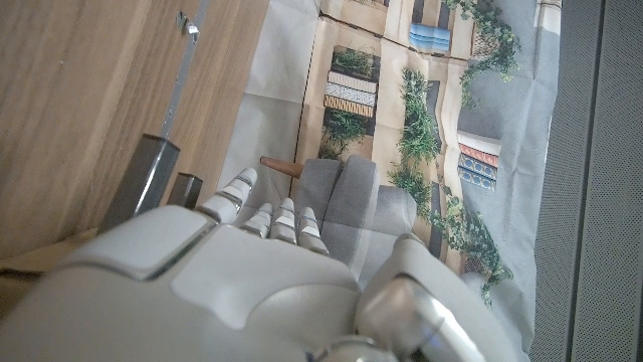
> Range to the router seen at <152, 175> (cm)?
about 10.0cm
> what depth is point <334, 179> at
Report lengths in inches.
about 20.1in
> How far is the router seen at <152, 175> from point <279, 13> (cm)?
about 57.9cm
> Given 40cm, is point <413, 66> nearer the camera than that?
no
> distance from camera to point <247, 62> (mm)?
about 476mm
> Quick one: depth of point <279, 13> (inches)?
about 21.1in
